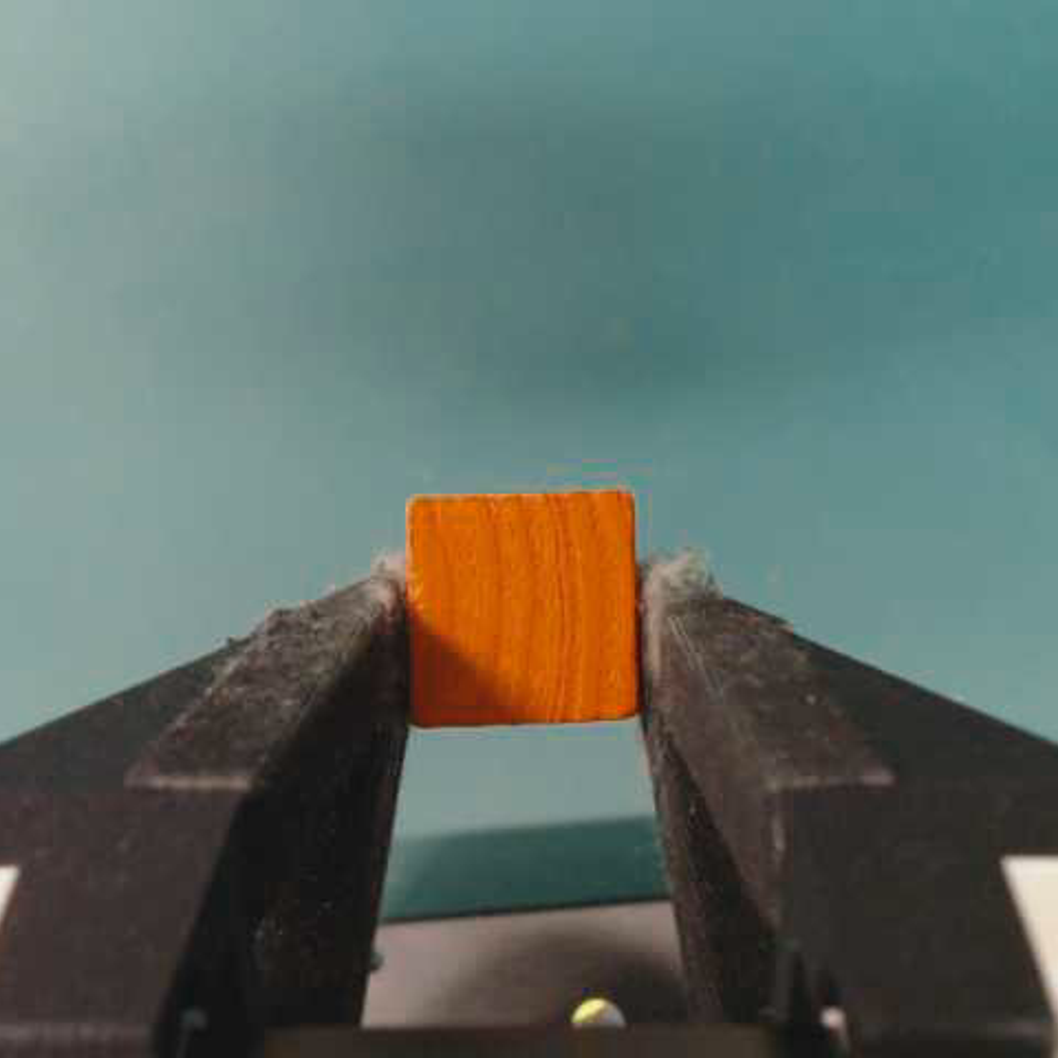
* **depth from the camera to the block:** 14.9 centimetres.
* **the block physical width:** 2.4 centimetres.
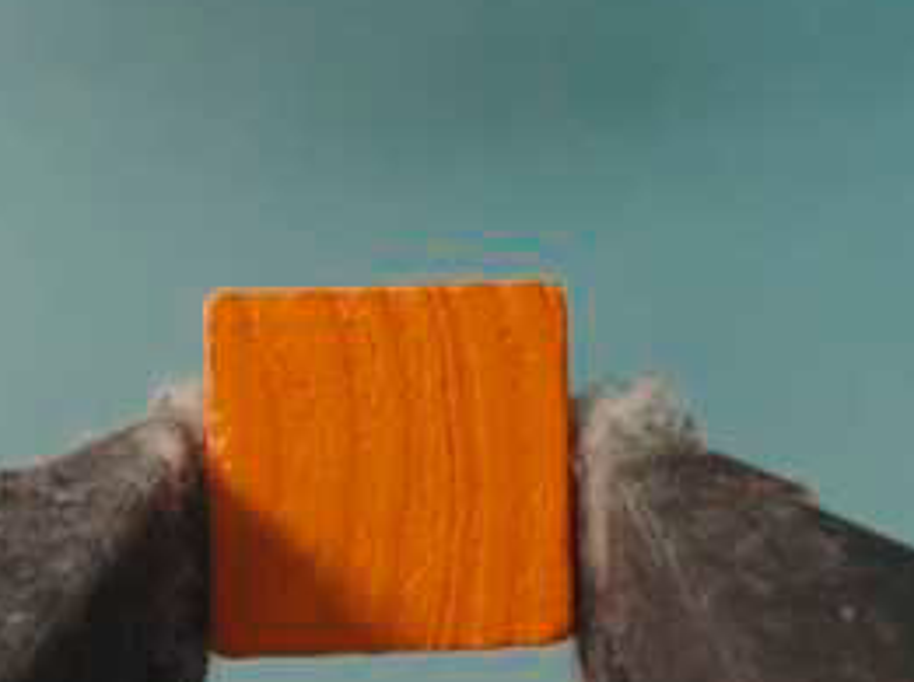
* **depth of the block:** 14.9 centimetres.
